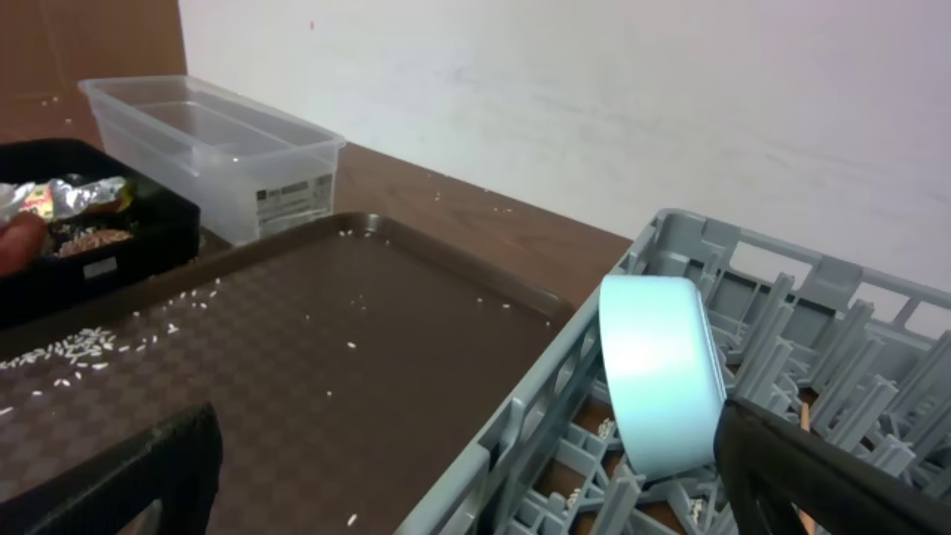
**Work out how far the gripper fingertips are from the light blue cup. Report lengths in mm. No need to be exact. Reply in plain English.**
The light blue cup is 161 mm away.

**how far is the black bin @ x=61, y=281 in front of gripper along the direction its pointing
Report lengths in mm. No need to be exact. Reply in plain English.**
Around 242 mm forward.

**What's the sideways correction so the jaws line up with the black bin in mm? No need to be exact. Reply in plain English.**
It comes to 304 mm to the left.

